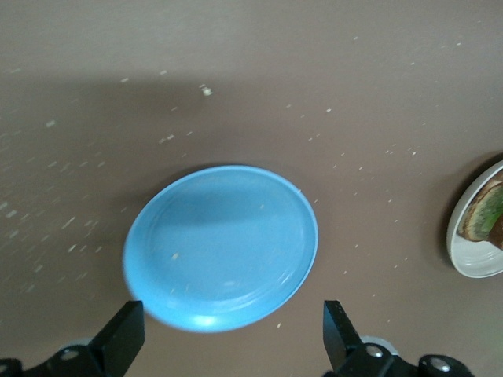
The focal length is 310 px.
> The blue plate at (x=222, y=245) — left of the gripper or not?
Yes.
> Is the blue plate at (x=222, y=245) beyond where the jaws end up after a 0.3 m advance along their pointing direction?
No.
